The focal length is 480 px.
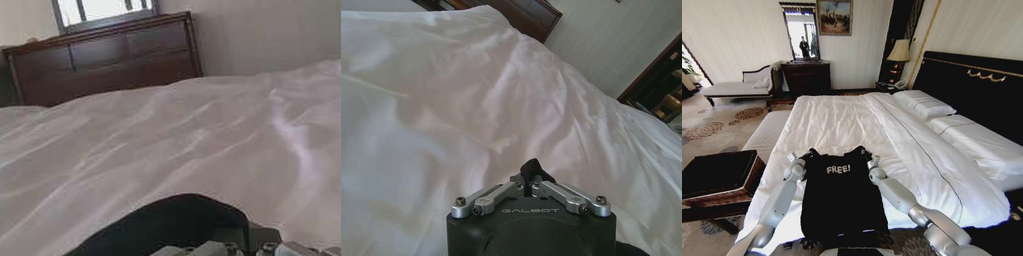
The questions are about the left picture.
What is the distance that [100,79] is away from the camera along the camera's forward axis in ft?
9.515

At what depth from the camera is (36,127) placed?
3.400 feet

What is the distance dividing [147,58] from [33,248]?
249.0 cm

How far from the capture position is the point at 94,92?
2.913m

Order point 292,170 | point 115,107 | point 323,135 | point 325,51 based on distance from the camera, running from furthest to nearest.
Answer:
point 325,51
point 115,107
point 323,135
point 292,170

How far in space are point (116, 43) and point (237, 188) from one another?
2.502 m

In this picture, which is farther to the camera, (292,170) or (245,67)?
(245,67)

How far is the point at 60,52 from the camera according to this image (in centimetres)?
289.6

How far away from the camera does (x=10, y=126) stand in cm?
119.5

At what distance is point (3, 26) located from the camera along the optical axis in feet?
11.015

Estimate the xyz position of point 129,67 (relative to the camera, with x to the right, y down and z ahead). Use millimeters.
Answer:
(-231, -358, 2865)

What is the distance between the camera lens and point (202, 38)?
10.613ft

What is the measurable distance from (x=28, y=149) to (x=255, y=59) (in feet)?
8.564

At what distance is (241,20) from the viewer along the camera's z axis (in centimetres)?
318.3

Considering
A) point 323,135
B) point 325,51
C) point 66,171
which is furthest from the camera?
point 325,51

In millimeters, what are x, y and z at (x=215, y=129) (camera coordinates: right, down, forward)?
(65, 3, 689)

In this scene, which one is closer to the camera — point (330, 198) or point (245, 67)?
point (330, 198)

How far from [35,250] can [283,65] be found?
117.24 inches

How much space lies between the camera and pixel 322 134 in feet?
1.749

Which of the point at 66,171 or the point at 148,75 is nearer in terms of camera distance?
the point at 66,171

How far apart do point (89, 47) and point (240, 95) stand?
2012 millimetres

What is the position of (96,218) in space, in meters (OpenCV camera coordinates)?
(-0.063, 0.079, 0.427)

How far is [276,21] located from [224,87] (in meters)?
2.179
